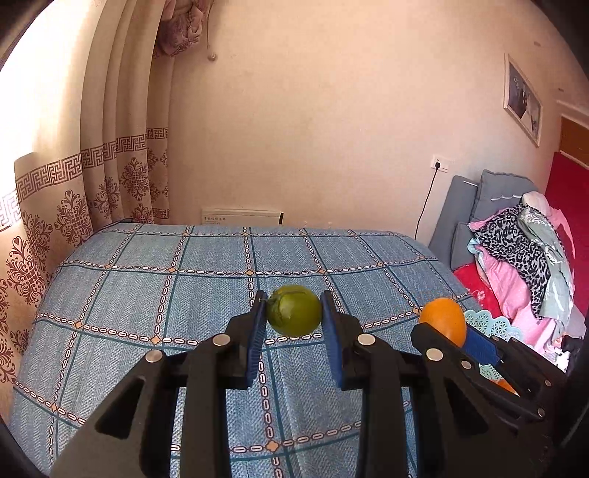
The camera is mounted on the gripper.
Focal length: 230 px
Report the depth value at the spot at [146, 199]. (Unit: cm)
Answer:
It's 64.1 cm away.
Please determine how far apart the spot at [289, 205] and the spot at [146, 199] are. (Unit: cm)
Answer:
Straight line: 70.9 cm.
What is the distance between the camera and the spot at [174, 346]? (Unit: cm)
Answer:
I'd estimate 21.8 cm.
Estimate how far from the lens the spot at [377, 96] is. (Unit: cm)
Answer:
It's about 92.0 cm away.
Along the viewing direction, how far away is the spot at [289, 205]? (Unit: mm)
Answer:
Approximately 1162 mm.
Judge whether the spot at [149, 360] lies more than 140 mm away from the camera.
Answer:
No.
